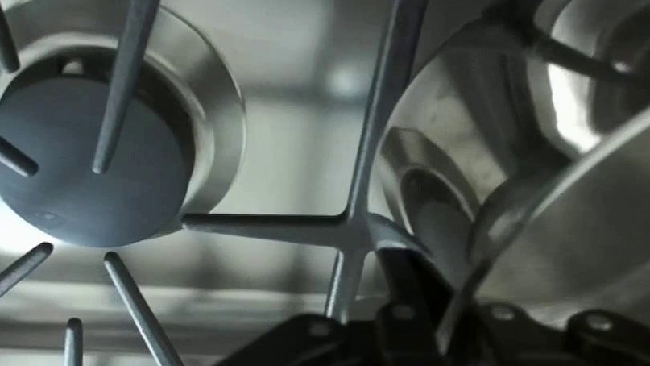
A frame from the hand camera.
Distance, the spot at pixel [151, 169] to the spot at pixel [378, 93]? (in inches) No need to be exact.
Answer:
4
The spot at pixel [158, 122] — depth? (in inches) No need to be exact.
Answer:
10
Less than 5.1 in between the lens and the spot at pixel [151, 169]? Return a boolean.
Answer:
false
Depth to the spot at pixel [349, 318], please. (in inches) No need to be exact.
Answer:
11
